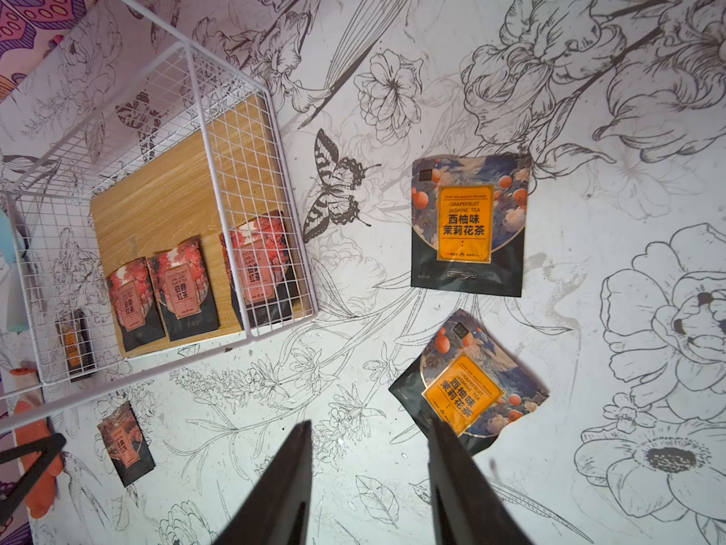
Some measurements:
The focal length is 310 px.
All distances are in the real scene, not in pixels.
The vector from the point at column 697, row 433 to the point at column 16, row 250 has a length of 592 millimeters.
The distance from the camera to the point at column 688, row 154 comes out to 165 millimeters.
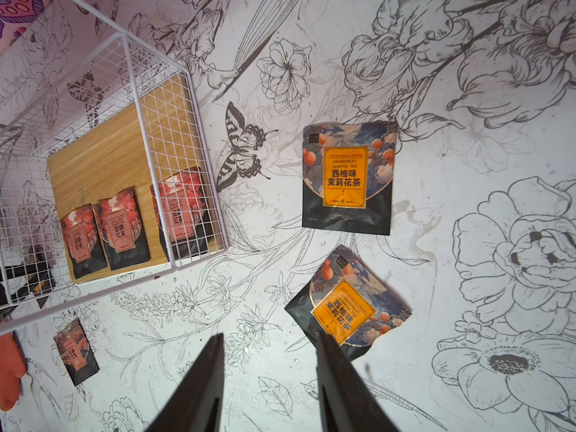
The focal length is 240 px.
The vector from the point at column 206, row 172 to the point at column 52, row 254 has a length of 358 millimeters.
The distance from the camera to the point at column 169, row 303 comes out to 310 millimeters.
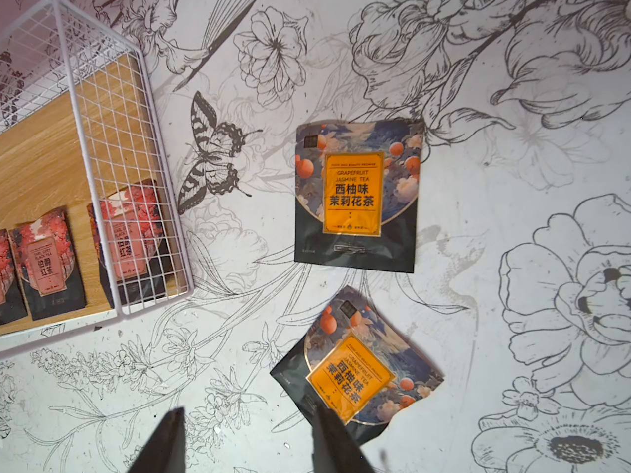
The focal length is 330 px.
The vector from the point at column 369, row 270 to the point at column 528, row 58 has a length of 139 millimeters.
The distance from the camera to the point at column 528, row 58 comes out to 211 millimeters.
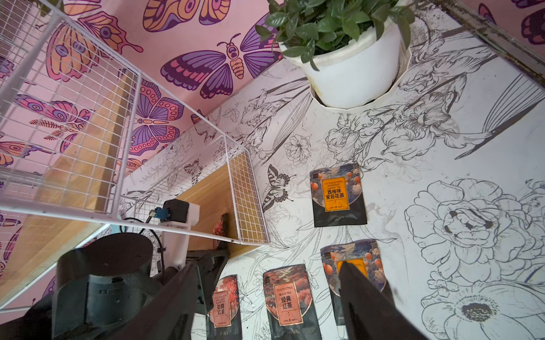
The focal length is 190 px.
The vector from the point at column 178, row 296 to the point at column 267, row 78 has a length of 481 millimeters.
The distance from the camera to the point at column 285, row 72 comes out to 453 millimeters.
